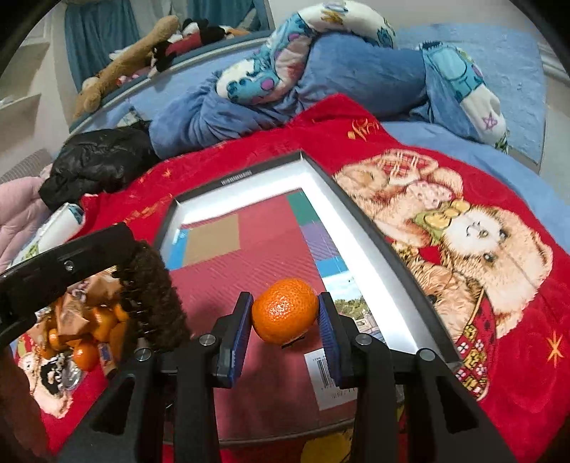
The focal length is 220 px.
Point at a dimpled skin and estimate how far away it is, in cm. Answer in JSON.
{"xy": [284, 312], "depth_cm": 9.9}
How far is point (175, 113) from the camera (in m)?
0.57
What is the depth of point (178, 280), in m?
0.21
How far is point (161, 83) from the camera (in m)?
0.82
